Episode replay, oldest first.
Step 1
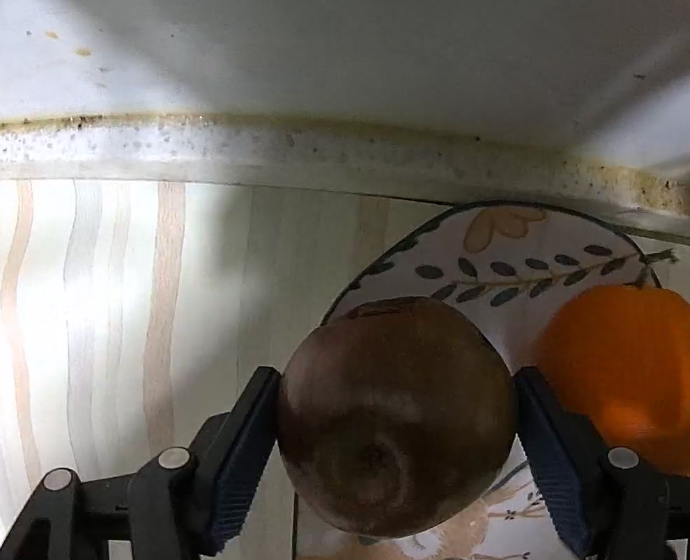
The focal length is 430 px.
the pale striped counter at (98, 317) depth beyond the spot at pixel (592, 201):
3.5 centimeters
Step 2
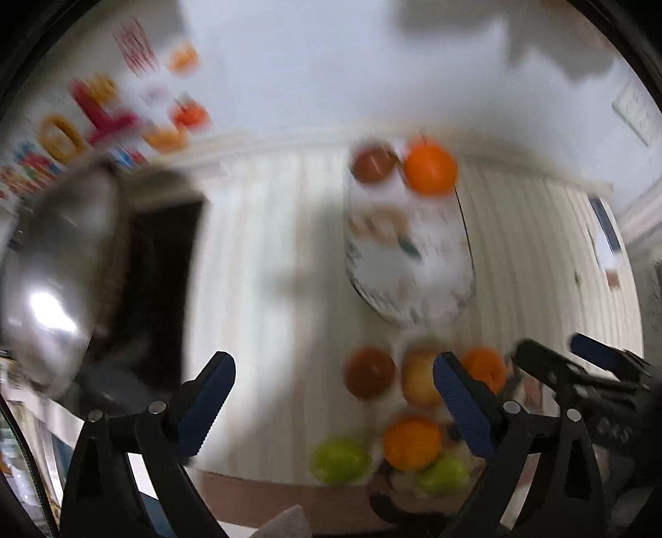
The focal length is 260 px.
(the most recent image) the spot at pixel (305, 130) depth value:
33.8 centimeters
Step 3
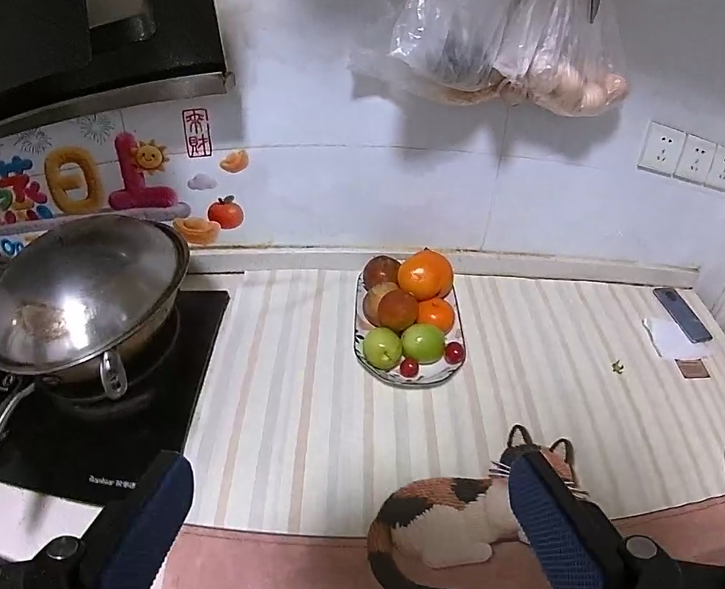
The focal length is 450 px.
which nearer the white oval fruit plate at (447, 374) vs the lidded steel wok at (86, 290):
The lidded steel wok
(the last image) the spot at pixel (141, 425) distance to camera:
51.1 centimeters
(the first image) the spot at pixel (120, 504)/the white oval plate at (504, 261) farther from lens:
The white oval plate at (504, 261)
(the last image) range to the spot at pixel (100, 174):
64.5 centimeters
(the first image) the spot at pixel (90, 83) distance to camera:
9.2 centimeters
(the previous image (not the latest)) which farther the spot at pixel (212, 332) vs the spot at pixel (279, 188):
The spot at pixel (279, 188)
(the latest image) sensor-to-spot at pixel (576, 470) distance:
48.8 centimeters
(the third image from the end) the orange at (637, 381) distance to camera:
10.2 centimeters
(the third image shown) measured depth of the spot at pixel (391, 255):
76.8 centimeters
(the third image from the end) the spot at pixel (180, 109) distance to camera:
11.6 centimeters
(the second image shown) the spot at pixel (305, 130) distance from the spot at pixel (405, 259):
24.4 centimeters
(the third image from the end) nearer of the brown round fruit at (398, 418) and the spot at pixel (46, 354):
The brown round fruit at (398, 418)
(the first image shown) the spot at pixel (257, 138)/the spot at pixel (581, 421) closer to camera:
The spot at pixel (581, 421)
